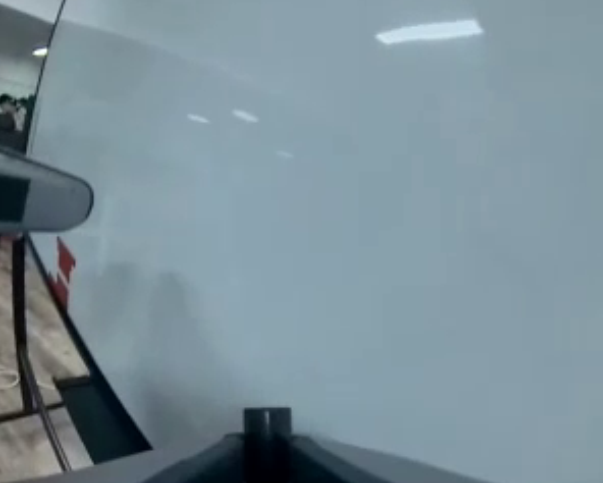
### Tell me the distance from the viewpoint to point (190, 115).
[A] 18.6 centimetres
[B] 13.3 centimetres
[A] 18.6 centimetres

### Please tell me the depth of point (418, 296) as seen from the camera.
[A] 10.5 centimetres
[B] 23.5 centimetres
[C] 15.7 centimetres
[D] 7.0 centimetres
[A] 10.5 centimetres

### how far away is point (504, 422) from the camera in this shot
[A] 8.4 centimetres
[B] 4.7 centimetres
[A] 8.4 centimetres

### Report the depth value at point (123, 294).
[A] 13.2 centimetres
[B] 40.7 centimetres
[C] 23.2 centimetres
[C] 23.2 centimetres

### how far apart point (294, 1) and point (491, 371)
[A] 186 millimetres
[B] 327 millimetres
[A] 186 millimetres

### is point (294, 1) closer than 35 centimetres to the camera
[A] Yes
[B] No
[A] Yes

